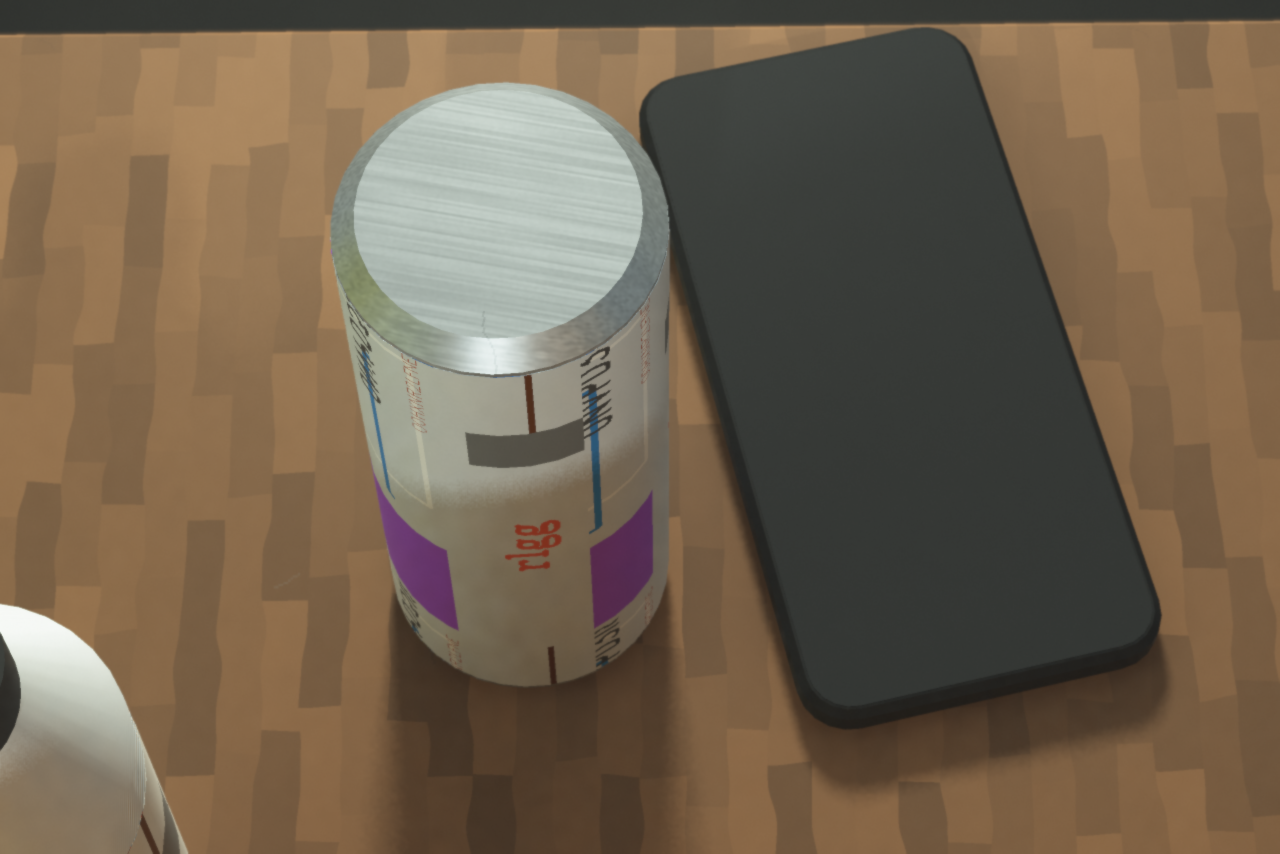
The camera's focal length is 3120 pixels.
> Tell me the distance between the camera and the can located at <513, 375>. Answer in a sentence.
Seen from the camera, the can located at <513, 375> lies at a depth of 18.8 in.
> The surface at <182, 804> vs the surface at <486, 135>: is the first one nearer the camera? Return a boolean.
false
> Guess how far the surface at <1134, 241> is from the lens. Answer in a sentence.
From the viewpoint of this photo, the surface at <1134, 241> is 25.0 in away.
> The phone located at <895, 381> is how far from the camera? Answer in a sentence.
From the lens, the phone located at <895, 381> is about 24.1 in away.
> Find the depth of the surface at <758, 189>. Answer in a sentence.
The distance between the lens and the surface at <758, 189> is 24.9 in.
> Can you measure the can located at <513, 375> to the phone located at <895, 381>? Answer in a sentence.
The estimated distance from the phone located at <895, 381> to the can located at <513, 375> is 6.0 in.
